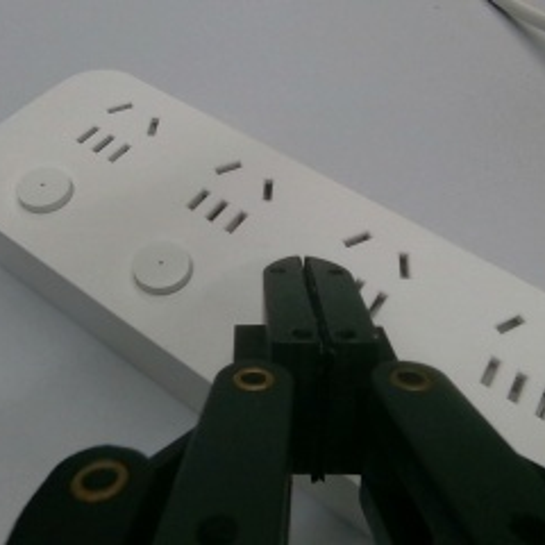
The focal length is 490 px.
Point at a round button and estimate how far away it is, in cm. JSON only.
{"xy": [162, 269], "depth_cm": 12.1}
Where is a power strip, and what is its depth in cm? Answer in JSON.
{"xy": [248, 228], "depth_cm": 13.0}
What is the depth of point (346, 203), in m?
0.134
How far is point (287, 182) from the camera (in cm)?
13.7
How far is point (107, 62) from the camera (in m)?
0.211
